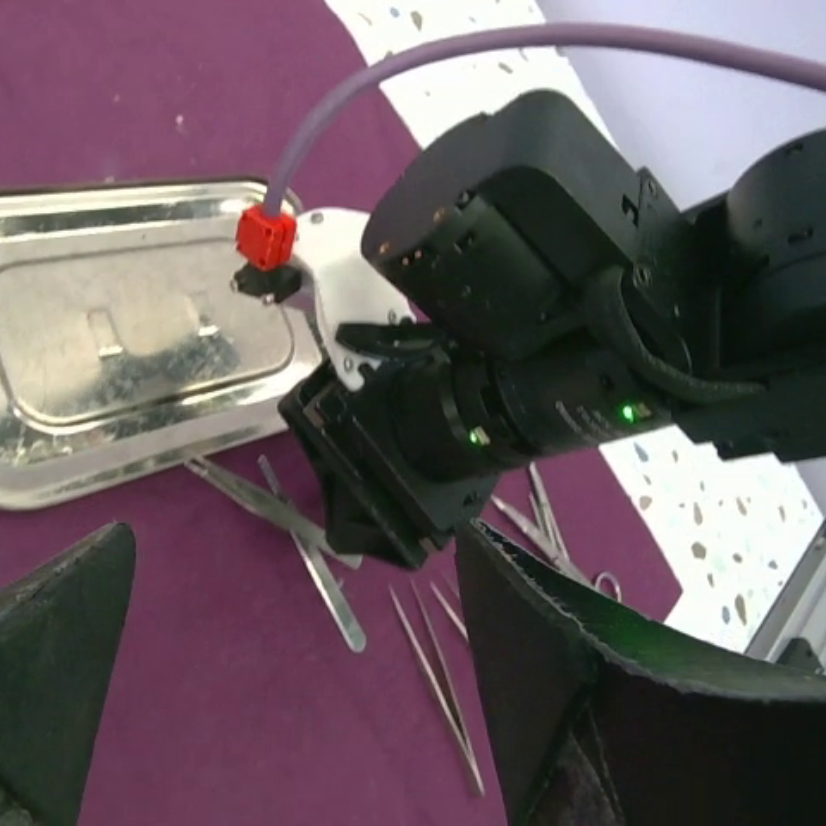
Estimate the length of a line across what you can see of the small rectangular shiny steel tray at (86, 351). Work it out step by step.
True size ~ 16.5 cm
Edge pixels: (61, 191), (151, 469)
Size in pixels = sqrt((151 - 61)**2 + (469 - 191)**2) = 292 px
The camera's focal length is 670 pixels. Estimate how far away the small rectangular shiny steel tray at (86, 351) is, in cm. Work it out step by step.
Distance from the camera = focal length * true size / size in pixels = 670 * 16.5 / 292 = 37.9 cm
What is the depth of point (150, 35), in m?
0.441
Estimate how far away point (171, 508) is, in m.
0.349
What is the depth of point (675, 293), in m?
0.196
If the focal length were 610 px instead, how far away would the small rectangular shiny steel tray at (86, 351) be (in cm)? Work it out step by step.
Distance from the camera = focal length * true size / size in pixels = 610 * 16.5 / 292 = 34.5 cm
